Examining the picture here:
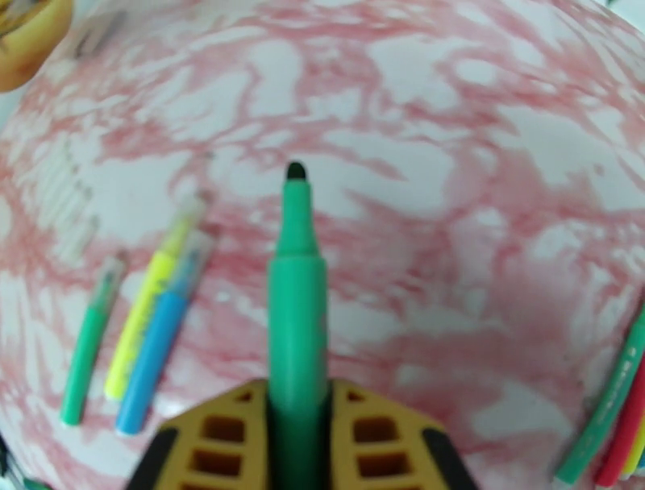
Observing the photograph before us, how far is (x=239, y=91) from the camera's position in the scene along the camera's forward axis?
21.2 cm

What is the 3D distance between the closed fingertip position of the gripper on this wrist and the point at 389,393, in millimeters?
64

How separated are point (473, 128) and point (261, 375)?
0.571 ft

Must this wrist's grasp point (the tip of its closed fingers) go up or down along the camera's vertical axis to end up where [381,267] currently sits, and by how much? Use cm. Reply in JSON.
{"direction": "up", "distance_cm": 3.3}

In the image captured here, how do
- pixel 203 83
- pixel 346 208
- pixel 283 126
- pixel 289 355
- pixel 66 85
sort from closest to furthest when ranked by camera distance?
pixel 289 355
pixel 346 208
pixel 283 126
pixel 203 83
pixel 66 85

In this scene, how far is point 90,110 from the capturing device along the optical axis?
0.258m

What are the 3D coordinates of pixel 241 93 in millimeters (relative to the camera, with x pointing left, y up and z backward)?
(43, 94, -211)

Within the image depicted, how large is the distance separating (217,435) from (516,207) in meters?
0.165

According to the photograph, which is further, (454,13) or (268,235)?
(454,13)

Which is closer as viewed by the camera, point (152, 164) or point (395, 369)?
point (395, 369)

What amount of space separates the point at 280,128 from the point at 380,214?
80mm

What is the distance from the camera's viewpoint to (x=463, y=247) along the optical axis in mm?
149

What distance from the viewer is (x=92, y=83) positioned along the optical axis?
0.277 m

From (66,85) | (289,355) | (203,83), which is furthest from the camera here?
(66,85)

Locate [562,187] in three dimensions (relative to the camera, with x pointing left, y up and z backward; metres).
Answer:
(-0.144, 0.025, -0.143)

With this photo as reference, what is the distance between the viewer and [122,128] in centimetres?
23.2

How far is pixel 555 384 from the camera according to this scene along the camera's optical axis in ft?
0.378

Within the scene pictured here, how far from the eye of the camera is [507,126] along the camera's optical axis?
0.529 feet

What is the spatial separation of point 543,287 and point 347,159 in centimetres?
12.5

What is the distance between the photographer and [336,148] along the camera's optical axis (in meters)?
0.180

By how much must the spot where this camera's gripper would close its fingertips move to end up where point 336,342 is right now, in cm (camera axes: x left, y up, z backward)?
(-1.2, -0.2, -6.0)

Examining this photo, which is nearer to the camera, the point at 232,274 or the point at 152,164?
the point at 232,274

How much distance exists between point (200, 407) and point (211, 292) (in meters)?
0.104

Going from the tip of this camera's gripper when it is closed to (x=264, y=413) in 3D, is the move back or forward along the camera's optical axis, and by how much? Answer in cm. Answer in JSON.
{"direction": "back", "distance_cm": 2.0}

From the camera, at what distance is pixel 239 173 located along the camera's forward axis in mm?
190

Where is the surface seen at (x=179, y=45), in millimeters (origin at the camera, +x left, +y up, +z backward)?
(113, 168, -251)

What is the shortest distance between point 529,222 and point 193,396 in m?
0.198
